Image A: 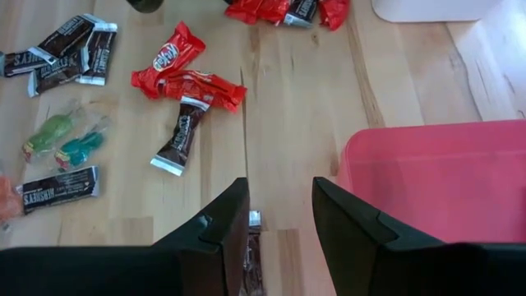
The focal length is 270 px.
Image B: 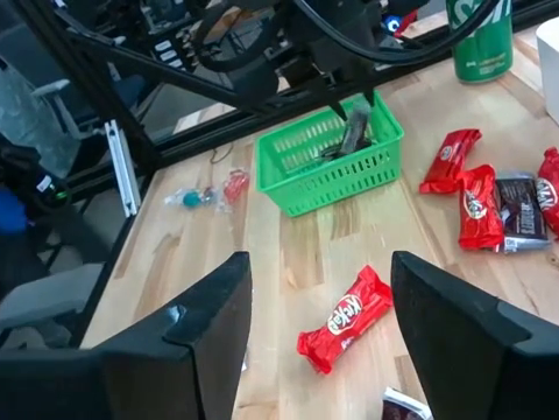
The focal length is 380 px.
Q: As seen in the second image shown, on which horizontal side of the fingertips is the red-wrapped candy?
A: right
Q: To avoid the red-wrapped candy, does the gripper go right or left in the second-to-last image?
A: right
